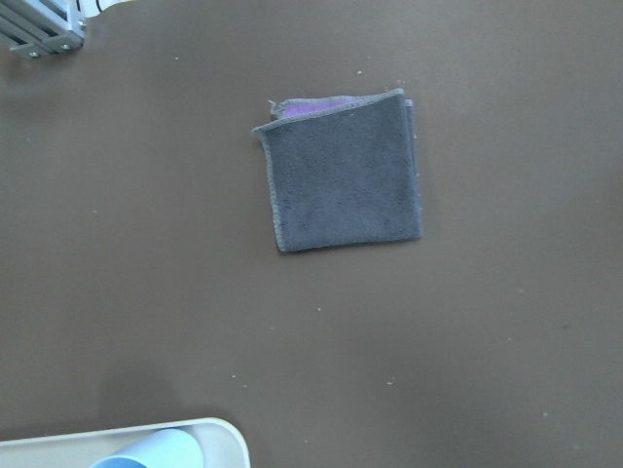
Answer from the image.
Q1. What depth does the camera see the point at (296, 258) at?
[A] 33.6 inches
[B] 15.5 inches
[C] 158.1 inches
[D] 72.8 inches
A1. [B]

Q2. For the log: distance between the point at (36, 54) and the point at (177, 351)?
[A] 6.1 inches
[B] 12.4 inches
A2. [B]

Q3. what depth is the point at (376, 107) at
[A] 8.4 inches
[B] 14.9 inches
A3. [B]

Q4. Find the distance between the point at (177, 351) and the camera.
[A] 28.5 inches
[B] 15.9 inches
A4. [B]

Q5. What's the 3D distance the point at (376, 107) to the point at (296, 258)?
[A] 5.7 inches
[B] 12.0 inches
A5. [A]

